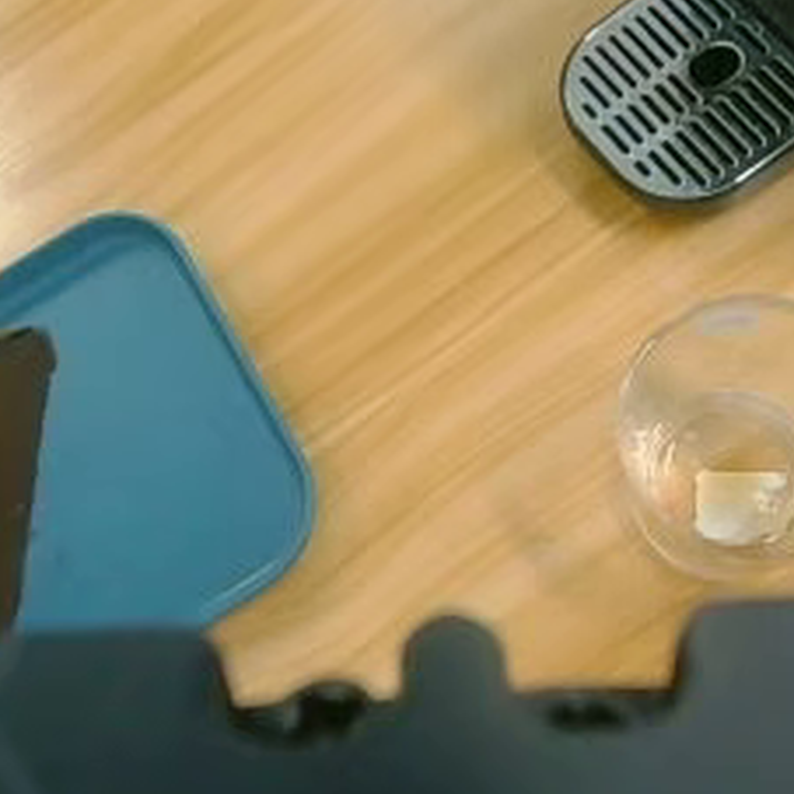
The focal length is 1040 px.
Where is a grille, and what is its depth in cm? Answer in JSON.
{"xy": [683, 92], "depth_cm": 37.0}
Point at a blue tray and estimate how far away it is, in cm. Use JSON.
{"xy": [169, 484], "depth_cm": 38.7}
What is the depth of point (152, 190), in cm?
42.8
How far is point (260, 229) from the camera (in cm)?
41.4
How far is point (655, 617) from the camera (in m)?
0.346
